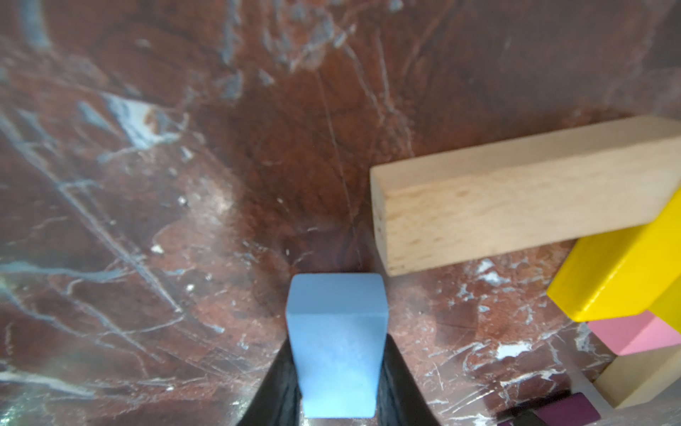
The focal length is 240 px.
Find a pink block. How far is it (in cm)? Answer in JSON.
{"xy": [618, 332], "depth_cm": 10.6}
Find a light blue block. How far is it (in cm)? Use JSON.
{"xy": [337, 305], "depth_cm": 6.8}
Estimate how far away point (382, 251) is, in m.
0.064
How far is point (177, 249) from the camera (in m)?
0.068
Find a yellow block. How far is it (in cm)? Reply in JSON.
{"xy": [620, 268], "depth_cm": 7.5}
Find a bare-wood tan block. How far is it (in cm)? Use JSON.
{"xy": [495, 198], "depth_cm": 5.4}
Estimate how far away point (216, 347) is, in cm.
9.2
